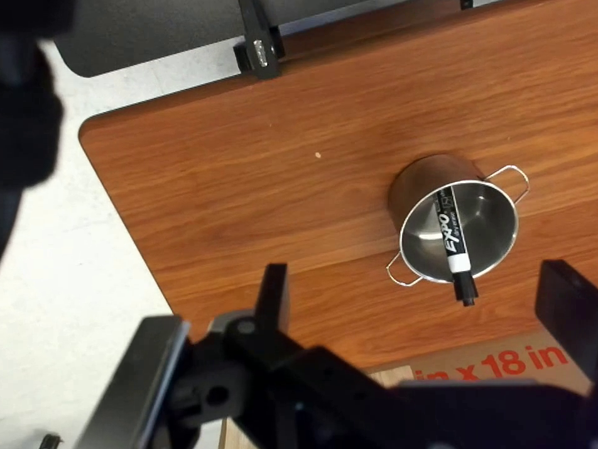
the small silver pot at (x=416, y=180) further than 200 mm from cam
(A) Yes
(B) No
A

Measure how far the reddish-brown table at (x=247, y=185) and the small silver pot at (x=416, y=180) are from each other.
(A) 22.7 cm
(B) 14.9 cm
B

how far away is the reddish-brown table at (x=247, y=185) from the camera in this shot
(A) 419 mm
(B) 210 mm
A

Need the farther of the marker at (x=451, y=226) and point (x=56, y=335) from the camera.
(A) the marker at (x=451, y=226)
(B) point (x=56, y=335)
B

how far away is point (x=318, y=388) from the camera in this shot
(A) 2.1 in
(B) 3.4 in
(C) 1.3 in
B

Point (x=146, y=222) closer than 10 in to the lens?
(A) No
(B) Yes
A

